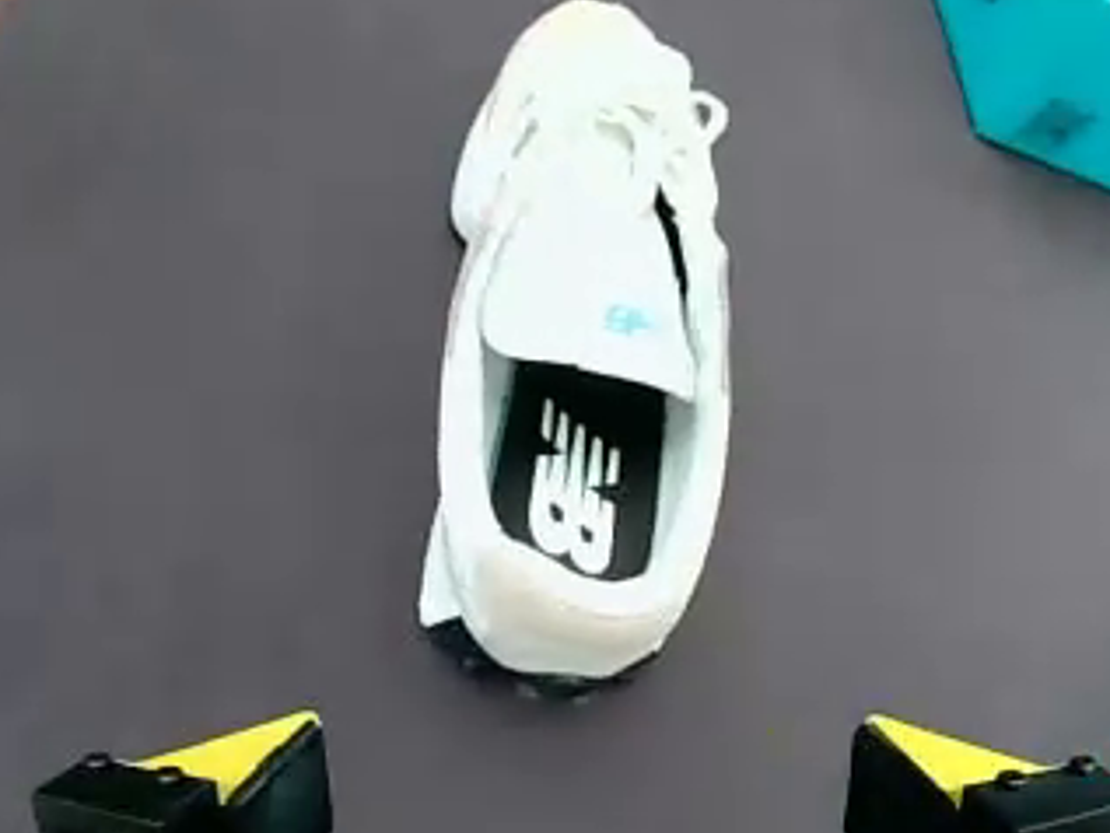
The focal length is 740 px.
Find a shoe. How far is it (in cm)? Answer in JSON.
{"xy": [586, 355], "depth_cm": 20.6}
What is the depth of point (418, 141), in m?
0.319
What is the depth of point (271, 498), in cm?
27.5
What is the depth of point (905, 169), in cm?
36.9
